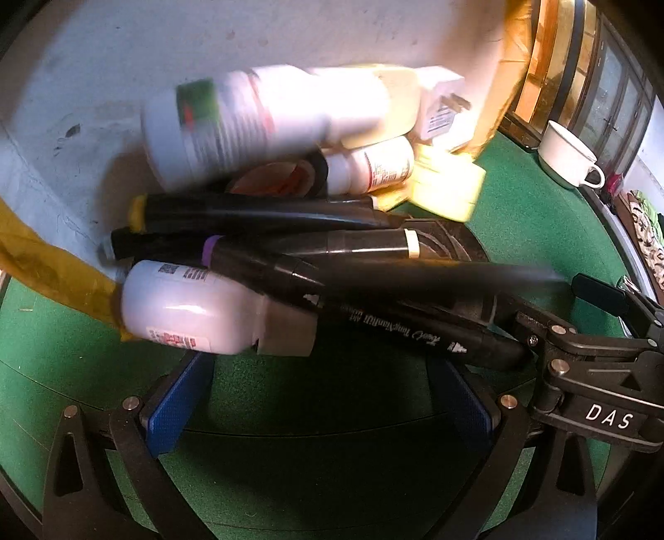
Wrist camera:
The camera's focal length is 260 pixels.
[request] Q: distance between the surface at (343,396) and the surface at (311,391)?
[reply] 1.5 cm
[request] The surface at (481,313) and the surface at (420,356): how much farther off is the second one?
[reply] 2.8 cm
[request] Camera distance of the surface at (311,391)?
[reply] 10.7 cm
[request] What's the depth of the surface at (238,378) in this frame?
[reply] 10.9 cm
